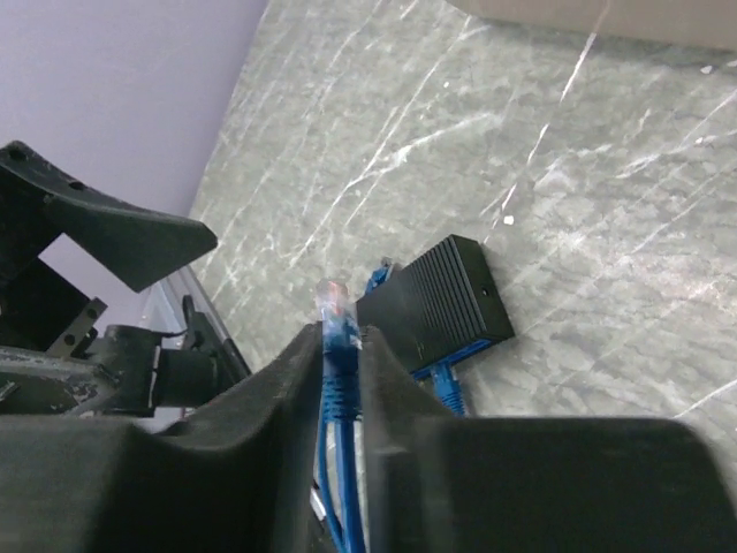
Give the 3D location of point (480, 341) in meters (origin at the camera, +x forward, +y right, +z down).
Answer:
(0.285, 0.063, 0.037)

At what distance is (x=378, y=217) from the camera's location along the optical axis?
40.4 centimetres

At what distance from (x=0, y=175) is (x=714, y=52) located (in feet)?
1.166

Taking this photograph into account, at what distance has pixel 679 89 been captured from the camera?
0.248 meters

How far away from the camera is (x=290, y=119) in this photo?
545 millimetres

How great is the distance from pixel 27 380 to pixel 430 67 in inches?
13.31

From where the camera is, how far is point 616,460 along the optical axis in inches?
1.26

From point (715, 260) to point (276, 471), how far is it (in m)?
0.231

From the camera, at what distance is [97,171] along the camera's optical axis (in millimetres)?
661

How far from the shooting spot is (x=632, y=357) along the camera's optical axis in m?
0.243

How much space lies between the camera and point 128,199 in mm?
698

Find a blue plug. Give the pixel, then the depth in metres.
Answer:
[336, 328], 0.142 metres

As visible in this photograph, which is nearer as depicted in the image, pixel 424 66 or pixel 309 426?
pixel 309 426

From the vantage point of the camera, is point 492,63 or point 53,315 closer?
point 53,315

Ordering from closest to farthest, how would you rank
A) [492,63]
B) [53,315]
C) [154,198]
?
[53,315]
[492,63]
[154,198]

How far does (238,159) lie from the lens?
0.631m

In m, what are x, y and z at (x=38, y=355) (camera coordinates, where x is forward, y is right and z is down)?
(0.177, -0.119, 0.028)
